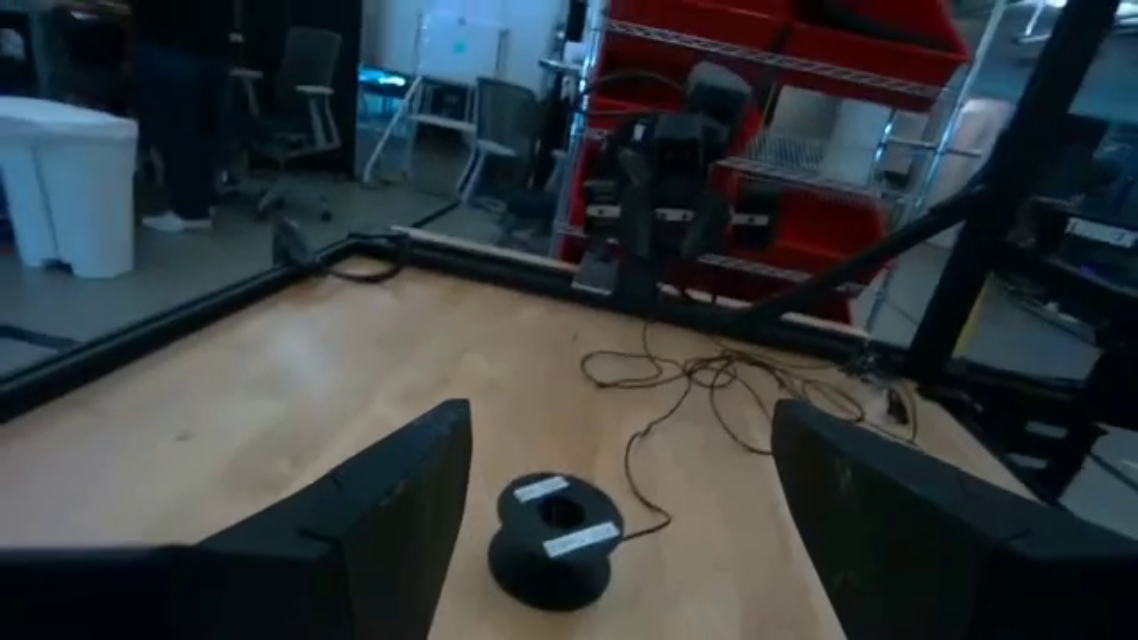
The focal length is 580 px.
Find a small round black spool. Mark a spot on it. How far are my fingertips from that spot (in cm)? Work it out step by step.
Where the fingertips would meet: pixel (626, 426), depth: about 11.0 cm
Small round black spool: pixel (555, 541), depth: about 28.7 cm
Ahead = object depth - fingertip depth = 28.7 - 11.0 = 17.7 cm
Right of the fingertips: about -1.9 cm
Down from the fingertips: about 8.8 cm
Straight-line distance = sqrt(ahead^2 + right^2 + down^2) = sqrt(17.7^2 + (-1.9)^2 + 8.8^2) = 19.9 cm
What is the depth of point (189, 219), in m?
2.971
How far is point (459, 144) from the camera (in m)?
4.959
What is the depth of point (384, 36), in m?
4.647
